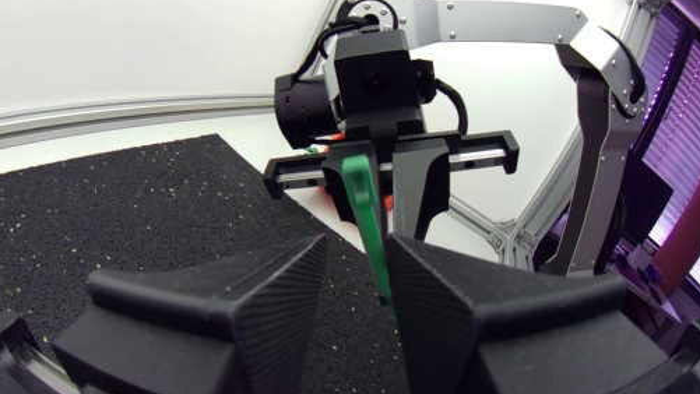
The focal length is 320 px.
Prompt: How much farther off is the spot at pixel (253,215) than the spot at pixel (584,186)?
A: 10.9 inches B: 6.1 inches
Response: B

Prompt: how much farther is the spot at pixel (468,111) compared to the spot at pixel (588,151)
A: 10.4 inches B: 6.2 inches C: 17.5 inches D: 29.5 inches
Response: C

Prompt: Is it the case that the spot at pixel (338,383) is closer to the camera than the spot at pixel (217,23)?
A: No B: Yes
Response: B

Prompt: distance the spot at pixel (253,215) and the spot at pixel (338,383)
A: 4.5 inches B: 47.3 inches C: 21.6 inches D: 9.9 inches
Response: D

